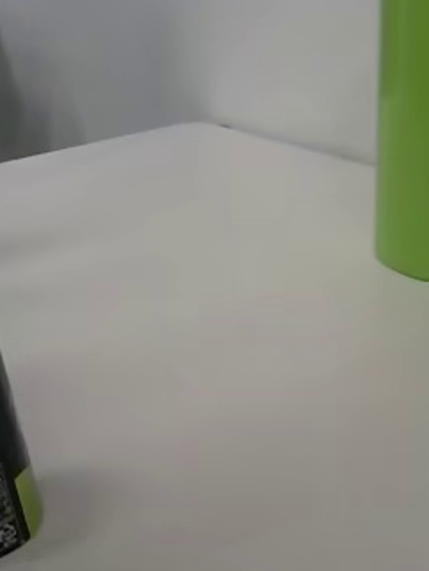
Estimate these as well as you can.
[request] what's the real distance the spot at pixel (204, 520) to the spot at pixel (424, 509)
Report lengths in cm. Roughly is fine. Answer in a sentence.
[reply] The vector from the spot at pixel (204, 520) to the spot at pixel (424, 509) has a length of 9 cm.
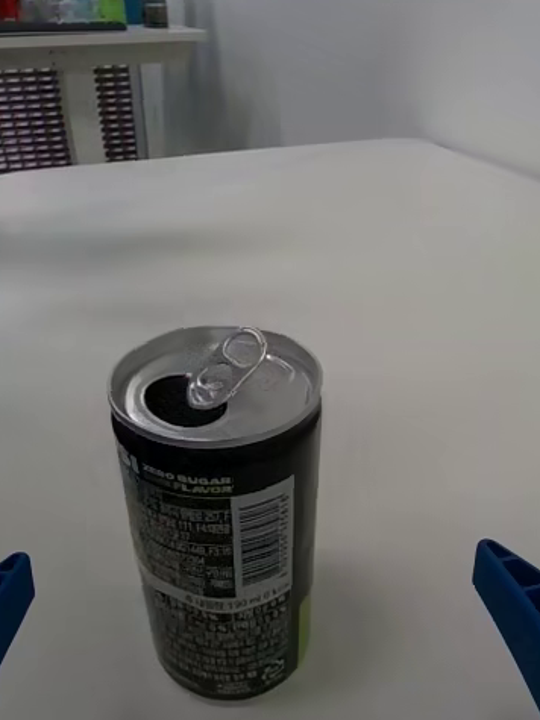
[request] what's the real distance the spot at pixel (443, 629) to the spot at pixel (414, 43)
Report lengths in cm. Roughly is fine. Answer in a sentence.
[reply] The vector from the spot at pixel (443, 629) to the spot at pixel (414, 43) has a length of 88 cm.
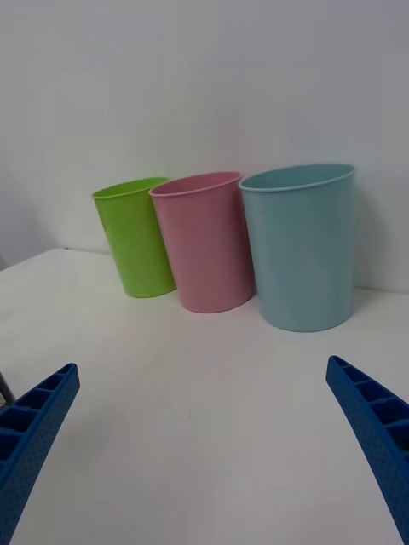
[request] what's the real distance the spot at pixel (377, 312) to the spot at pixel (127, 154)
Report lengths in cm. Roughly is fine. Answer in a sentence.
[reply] The vector from the spot at pixel (377, 312) to the spot at pixel (127, 154) has a length of 62 cm.
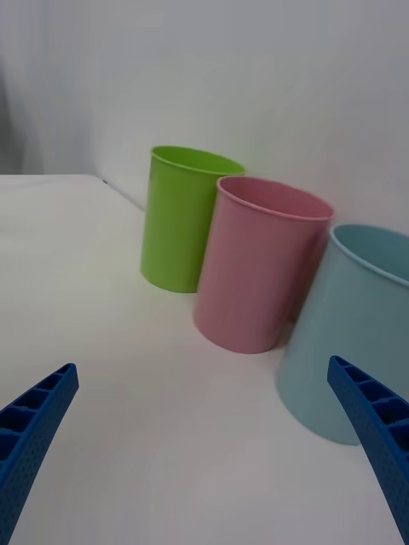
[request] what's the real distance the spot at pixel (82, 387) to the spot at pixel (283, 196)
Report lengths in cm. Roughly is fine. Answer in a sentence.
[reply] The vector from the spot at pixel (82, 387) to the spot at pixel (283, 196) has a length of 39 cm.
